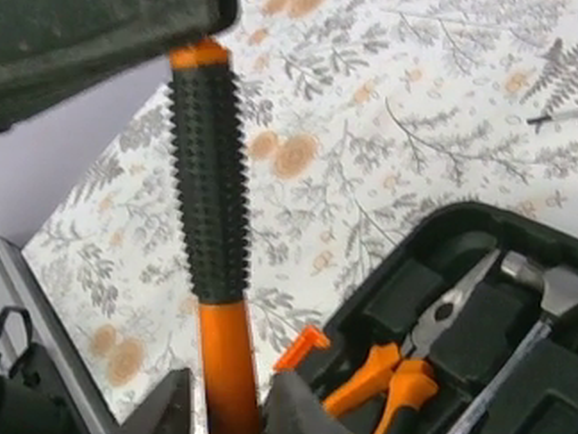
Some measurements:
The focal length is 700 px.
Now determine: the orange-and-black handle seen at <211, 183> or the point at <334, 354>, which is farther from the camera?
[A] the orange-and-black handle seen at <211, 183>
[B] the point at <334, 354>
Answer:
B
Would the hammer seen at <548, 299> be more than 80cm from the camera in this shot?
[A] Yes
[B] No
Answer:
B
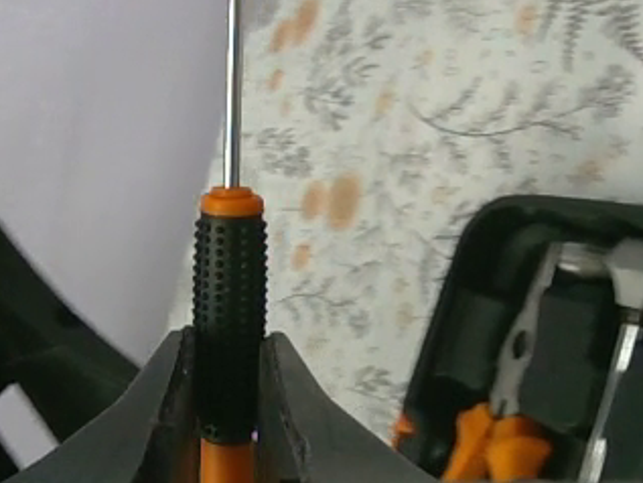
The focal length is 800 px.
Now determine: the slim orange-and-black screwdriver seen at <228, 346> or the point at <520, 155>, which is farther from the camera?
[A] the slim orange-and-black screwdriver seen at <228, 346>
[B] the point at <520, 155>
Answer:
B
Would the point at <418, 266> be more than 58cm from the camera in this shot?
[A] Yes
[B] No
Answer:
B
